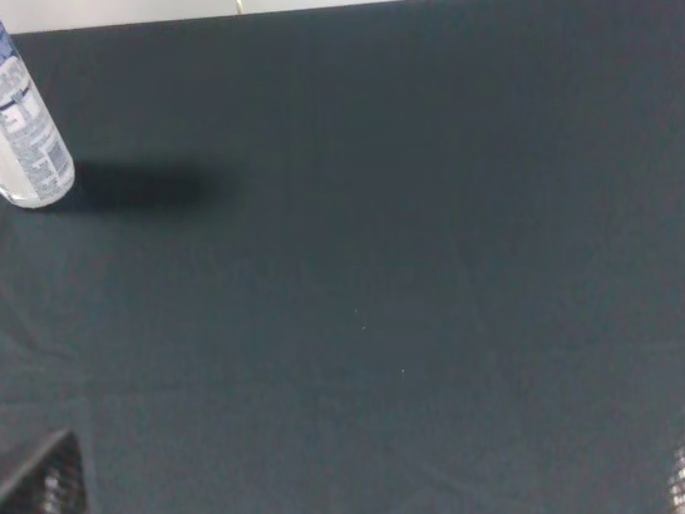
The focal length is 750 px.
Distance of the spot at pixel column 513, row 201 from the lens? 0.480 m.
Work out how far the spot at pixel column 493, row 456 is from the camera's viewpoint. Depth: 0.366 m.
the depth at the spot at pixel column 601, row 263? About 0.440 m from the camera.
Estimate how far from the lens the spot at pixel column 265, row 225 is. 0.484 m, roughly.
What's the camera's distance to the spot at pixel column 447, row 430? The spot at pixel column 447, row 430 sits about 0.377 m away.
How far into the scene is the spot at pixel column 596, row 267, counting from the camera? Its depth is about 0.439 m.
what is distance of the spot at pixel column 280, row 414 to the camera 0.391 m or so.
